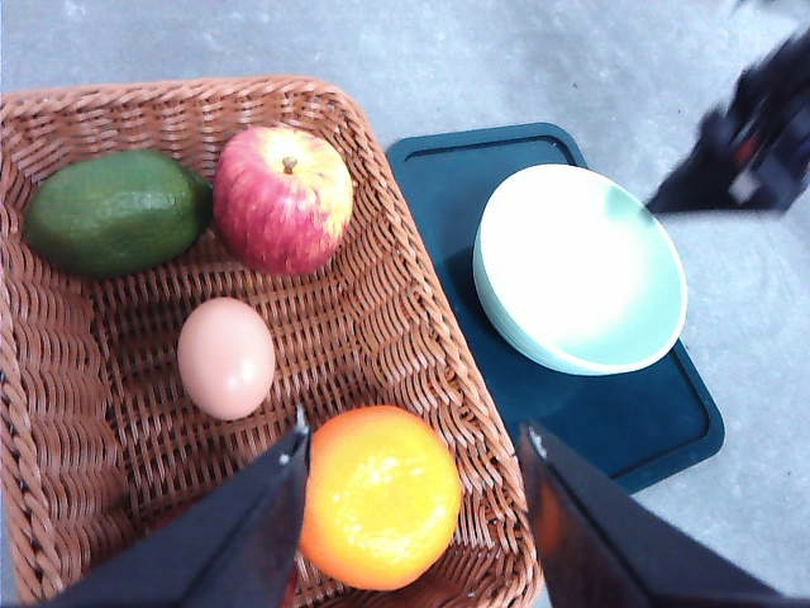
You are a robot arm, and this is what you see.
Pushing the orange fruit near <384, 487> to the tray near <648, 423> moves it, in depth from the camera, farther
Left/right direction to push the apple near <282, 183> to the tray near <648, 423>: right.
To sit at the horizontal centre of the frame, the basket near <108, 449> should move right.
